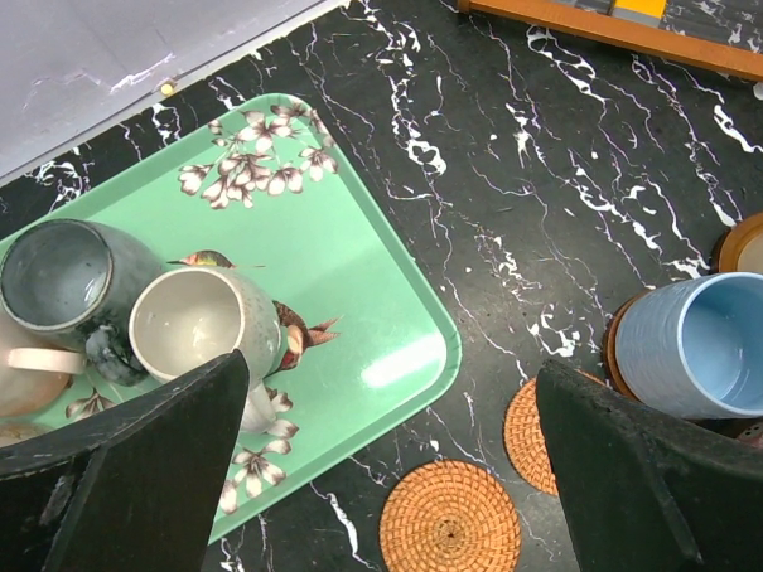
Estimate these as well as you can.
Q1. If someone crossed the cream-white cup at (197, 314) over to the gripper's opposite side, would it move left or right as seen by the camera?
A1. Right

Q2. Relative to the cream-white cup, is a leftward gripper move in the camera view a move toward or away from it?
A2. Toward

Q3. To get the green floral tray at (256, 194) out of the picture by the longest sideways route, do I slide it right or left?
A3. Right

Q4. Splitting the photo down the middle, which half would be wrong to throw away if the part of the green floral tray at (256, 194) is needed, left or right?
A4. Left

